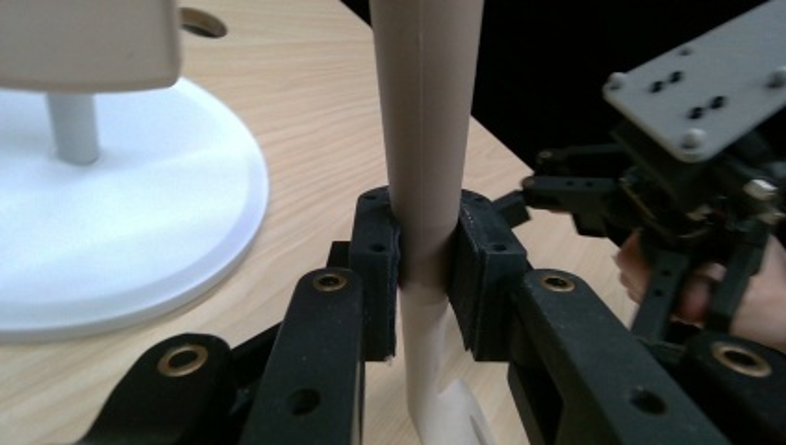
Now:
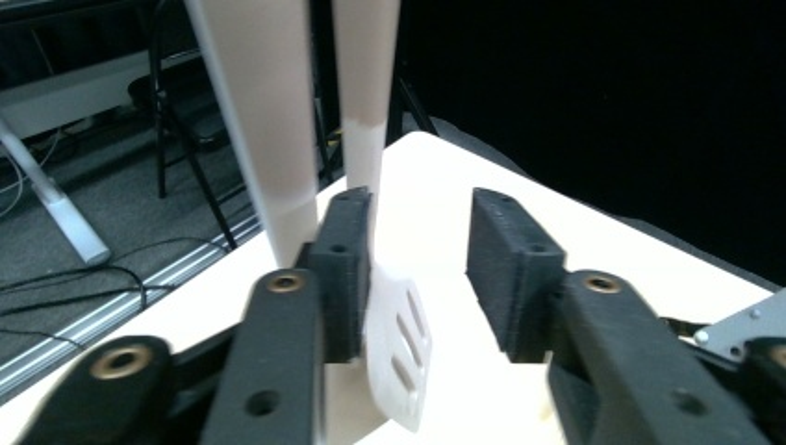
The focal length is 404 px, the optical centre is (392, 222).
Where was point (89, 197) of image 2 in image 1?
out of view
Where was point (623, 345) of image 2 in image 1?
on the gripper
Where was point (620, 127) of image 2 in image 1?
[511, 118]
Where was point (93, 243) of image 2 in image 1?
out of view
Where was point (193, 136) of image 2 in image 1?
out of view
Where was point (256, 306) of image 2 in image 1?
on the gripper
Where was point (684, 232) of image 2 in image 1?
hidden
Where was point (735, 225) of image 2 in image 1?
hidden
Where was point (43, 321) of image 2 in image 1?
out of view
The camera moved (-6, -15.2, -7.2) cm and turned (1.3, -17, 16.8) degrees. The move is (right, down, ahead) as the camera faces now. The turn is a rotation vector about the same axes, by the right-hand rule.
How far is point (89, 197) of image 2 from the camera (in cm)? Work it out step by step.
Match in image 1: out of view, so can't triangulate
Depth by eye ≈ 145.2 cm
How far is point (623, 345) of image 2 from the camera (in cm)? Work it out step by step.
Match in image 1: it moves with the camera, so can't triangulate
Depth by eye ≈ 6.0 cm
